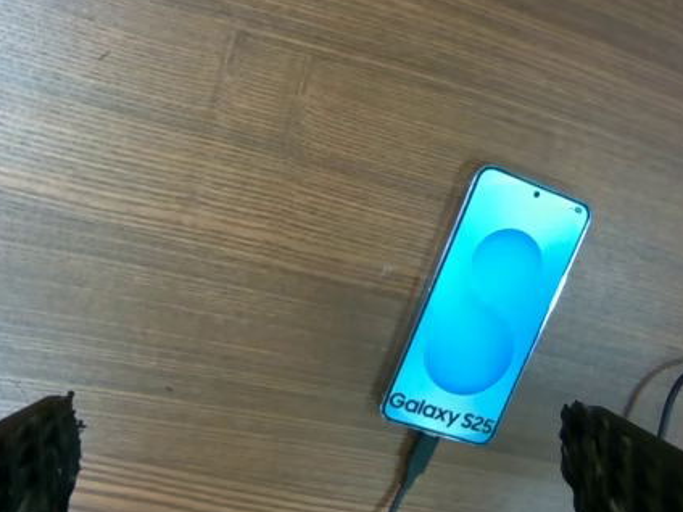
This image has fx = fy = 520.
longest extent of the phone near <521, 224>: 0.15 m
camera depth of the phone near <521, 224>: 0.27 m
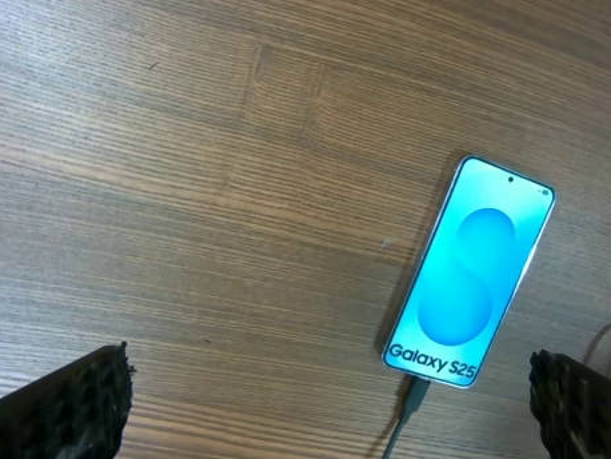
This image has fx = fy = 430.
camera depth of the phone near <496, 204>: 0.27 m
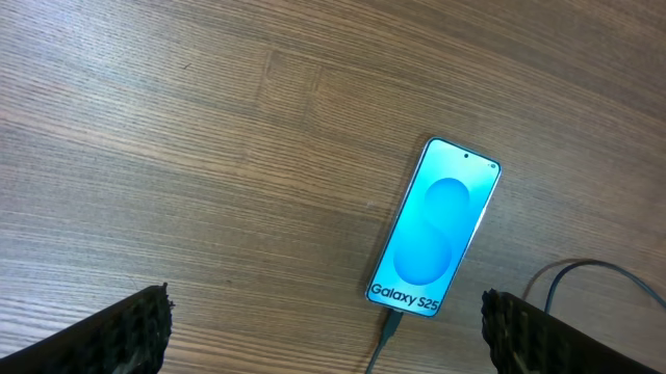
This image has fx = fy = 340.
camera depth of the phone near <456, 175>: 0.27 m
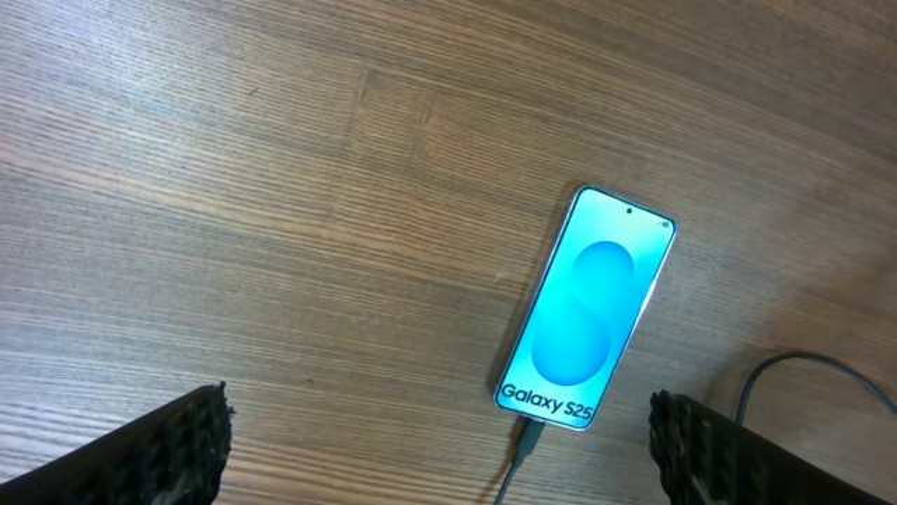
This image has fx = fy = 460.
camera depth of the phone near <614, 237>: 0.27 m
